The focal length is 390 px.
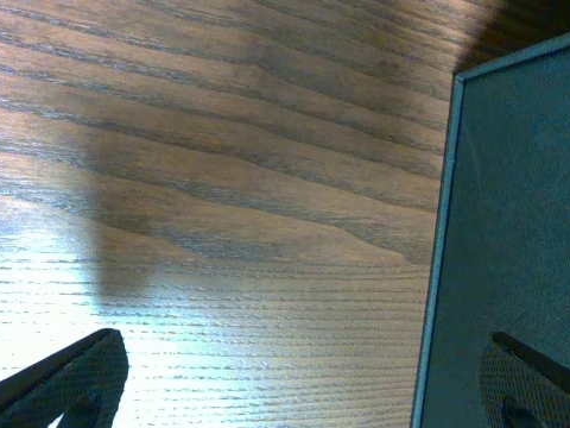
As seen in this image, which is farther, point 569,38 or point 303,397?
point 303,397

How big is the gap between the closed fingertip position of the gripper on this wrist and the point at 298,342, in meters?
0.060

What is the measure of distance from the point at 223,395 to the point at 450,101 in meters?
0.149

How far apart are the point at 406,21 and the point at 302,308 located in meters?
0.120

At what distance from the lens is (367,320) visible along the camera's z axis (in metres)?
0.160

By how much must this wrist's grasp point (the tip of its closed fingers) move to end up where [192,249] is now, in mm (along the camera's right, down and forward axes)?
(-35, -22, 43)

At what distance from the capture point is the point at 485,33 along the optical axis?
0.159 m

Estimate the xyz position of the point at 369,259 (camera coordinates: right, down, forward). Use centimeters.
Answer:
(3.5, 1.9, 15.7)

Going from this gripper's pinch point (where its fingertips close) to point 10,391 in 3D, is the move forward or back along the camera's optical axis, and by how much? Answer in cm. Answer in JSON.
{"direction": "back", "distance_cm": 3.1}

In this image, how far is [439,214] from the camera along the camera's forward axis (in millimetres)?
162

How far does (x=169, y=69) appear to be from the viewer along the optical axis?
129 millimetres

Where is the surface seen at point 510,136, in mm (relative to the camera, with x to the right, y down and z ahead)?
(79, -27, 131)

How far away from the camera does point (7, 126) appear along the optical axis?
11.9cm

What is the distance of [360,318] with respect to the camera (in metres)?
0.159

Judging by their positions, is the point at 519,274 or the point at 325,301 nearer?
the point at 519,274

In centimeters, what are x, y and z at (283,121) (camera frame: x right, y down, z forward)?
(0.0, -3.3, 14.1)

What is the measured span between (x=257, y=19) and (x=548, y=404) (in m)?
0.135

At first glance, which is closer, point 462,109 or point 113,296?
point 113,296

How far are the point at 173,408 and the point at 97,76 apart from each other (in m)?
0.118

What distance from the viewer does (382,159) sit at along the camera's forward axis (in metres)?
0.153

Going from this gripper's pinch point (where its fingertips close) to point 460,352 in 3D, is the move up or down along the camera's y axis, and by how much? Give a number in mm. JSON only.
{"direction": "down", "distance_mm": 20}

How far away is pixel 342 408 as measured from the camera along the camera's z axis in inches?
6.37

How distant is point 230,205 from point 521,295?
10.2 cm

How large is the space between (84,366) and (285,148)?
0.305 ft

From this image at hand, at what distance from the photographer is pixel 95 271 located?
0.131m
